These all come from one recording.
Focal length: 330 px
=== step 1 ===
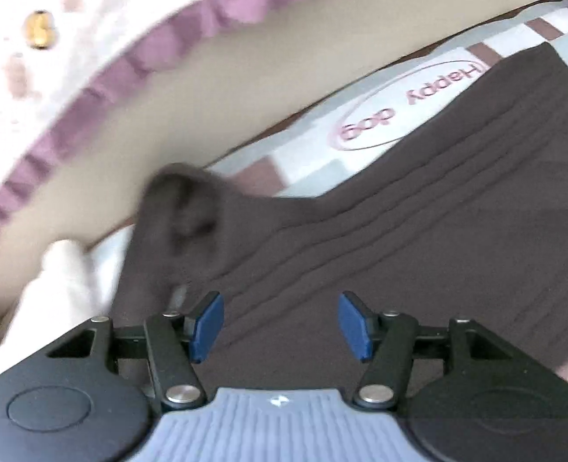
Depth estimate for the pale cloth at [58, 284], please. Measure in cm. 39.0 centimetres
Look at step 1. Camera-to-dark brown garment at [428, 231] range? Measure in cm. 31.3 centimetres
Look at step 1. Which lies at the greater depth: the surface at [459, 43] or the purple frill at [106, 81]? The surface at [459, 43]
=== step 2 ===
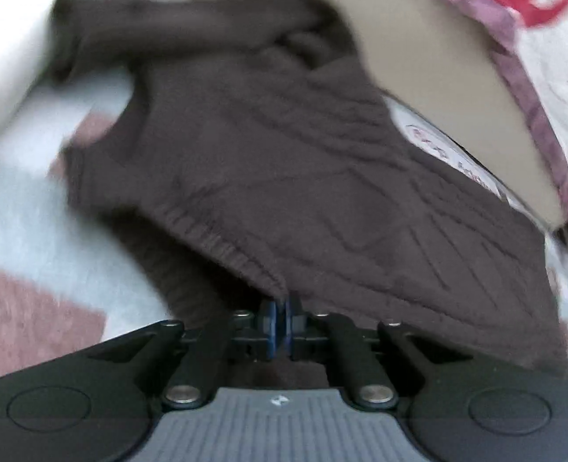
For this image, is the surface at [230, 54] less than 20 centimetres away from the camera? No
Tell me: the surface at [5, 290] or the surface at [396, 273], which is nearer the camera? The surface at [5, 290]
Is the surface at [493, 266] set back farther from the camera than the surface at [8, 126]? Yes
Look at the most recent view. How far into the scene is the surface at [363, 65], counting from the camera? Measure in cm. 35.4 centimetres
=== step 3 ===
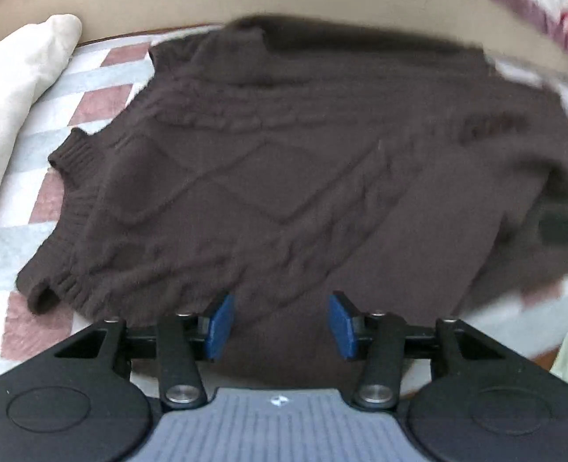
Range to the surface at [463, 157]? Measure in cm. 27.1 centimetres
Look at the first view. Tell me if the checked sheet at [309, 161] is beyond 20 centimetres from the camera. Yes
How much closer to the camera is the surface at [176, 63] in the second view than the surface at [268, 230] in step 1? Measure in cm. 12.1 centimetres
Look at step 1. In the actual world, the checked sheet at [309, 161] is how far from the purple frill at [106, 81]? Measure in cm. 27.5 centimetres
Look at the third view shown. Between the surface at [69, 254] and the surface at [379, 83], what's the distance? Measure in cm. 36.6 centimetres
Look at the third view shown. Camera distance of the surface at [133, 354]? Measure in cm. 9.3 centimetres
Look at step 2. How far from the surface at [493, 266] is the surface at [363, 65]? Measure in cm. 29.4 centimetres
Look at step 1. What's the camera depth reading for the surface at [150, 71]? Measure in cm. 34.4 centimetres
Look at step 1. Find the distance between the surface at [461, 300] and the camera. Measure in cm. 27.8 centimetres
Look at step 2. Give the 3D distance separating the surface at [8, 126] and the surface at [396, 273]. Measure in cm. 30.5 centimetres
